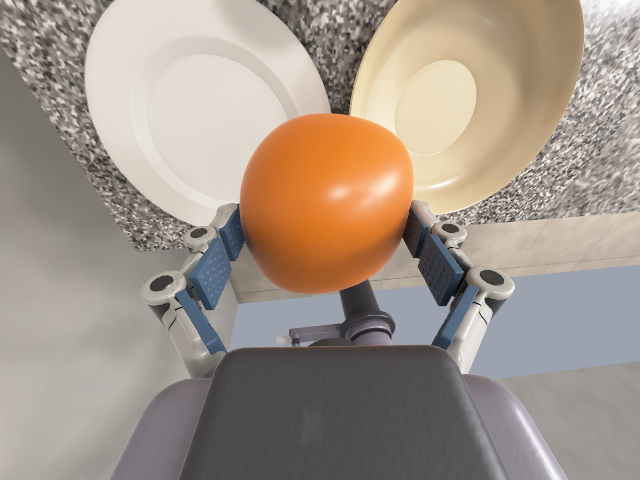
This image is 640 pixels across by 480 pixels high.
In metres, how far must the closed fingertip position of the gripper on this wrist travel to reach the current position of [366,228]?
0.039

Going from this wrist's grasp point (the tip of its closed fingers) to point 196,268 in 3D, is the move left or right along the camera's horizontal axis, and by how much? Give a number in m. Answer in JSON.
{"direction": "left", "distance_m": 0.053}

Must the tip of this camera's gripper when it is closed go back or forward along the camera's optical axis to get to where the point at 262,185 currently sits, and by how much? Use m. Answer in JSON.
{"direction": "back", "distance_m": 0.033}

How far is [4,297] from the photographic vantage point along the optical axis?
0.440m

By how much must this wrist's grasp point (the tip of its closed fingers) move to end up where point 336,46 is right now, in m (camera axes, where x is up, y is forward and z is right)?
(0.217, 0.130, 0.017)

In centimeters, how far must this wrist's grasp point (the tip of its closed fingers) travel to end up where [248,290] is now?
181.0

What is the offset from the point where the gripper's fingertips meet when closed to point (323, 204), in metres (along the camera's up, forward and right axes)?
(0.004, -0.043, -0.001)

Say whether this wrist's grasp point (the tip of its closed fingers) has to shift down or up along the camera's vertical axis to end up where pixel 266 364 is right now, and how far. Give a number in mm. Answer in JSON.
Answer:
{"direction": "down", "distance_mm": 27}

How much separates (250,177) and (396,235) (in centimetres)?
8.4

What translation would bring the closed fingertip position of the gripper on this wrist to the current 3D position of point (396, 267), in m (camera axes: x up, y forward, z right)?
(-0.231, 1.687, 0.610)

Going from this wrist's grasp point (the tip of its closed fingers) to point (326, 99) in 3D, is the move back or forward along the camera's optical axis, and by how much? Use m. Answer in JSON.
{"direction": "forward", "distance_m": 0.151}

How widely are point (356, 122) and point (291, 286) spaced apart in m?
0.097

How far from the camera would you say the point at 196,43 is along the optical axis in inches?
9.82

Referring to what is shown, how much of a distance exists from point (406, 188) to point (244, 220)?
0.280ft

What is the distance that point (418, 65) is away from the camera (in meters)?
0.282

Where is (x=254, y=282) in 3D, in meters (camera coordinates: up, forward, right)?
(-0.328, 1.763, -0.506)

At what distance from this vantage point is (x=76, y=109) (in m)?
0.280

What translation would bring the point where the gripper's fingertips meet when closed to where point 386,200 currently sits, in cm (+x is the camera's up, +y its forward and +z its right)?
(0.7, -3.3, 2.9)

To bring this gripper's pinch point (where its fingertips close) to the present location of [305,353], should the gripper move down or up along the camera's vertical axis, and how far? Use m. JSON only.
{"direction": "down", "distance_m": 0.026}

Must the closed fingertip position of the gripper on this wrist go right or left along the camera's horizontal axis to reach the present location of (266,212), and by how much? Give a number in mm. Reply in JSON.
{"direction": "left", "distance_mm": 26}
